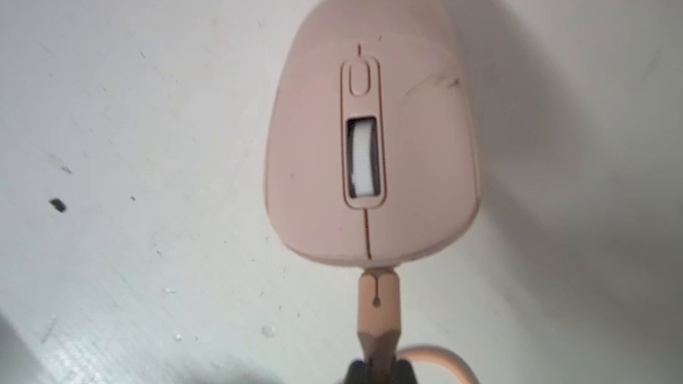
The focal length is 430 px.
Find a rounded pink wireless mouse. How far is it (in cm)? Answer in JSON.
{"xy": [372, 169], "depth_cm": 10.0}
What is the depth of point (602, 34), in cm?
18.1
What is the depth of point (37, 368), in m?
0.159
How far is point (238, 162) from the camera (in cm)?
17.1
